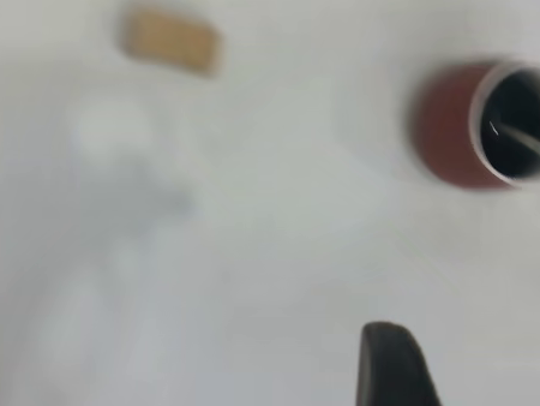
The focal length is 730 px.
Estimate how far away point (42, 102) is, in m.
0.514
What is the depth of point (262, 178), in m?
0.552
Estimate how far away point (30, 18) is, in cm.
50.8
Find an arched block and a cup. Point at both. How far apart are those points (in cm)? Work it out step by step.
Arched block: pixel (171, 39), depth: about 49.6 cm
Cup: pixel (444, 127), depth: about 53.1 cm
Offset in the image plane: about 20.2 cm
Depth offset = 53.1 - 49.6 = 3.5 cm
Total distance = sqrt(offset in the image plane^2 + depth offset^2) = sqrt(20.2^2 + 3.5^2) = 20.5 cm
